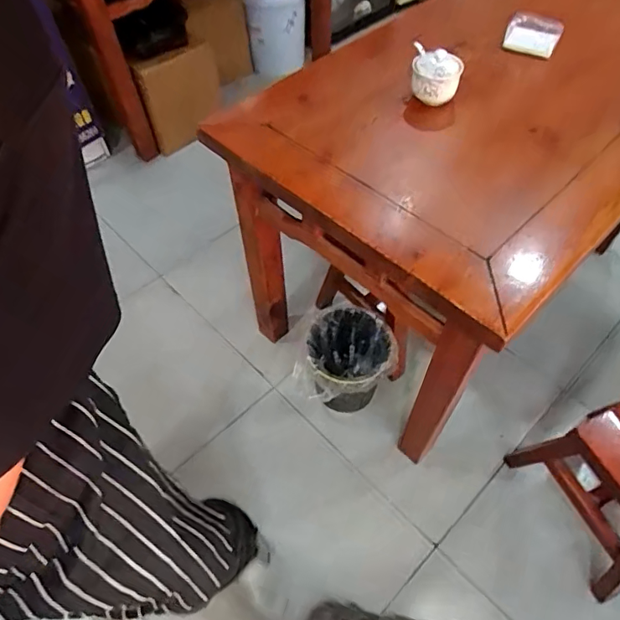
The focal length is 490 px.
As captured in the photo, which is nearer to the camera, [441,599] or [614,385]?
[441,599]

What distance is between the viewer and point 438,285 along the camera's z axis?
707 millimetres

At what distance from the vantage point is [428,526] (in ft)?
4.019

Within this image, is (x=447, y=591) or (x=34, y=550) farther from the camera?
(x=447, y=591)

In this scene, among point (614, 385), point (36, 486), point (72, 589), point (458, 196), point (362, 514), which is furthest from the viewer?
point (614, 385)

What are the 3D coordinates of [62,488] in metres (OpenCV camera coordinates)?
(-0.247, 0.179, 0.485)

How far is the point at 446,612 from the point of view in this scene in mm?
1113

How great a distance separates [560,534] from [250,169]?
114.9 cm

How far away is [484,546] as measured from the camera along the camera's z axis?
120.5 centimetres

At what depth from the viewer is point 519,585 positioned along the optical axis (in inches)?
45.63

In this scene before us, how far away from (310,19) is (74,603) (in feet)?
7.972

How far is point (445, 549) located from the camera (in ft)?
3.924

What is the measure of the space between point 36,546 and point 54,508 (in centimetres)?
4.8

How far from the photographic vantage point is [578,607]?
112.8cm

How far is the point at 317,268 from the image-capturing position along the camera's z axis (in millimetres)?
1925

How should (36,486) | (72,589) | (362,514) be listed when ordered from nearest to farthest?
(36,486) → (72,589) → (362,514)

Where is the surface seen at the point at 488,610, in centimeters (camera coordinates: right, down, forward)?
(41.4, 69.5, 112.5)

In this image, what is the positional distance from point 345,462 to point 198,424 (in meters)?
0.457

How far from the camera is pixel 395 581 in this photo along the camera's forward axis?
3.852 ft

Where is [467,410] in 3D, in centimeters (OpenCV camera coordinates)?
(44.1, 28.0, 135.6)

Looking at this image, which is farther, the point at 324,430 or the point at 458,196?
the point at 324,430

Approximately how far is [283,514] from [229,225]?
3.767ft

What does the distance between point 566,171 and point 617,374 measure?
2.976 feet
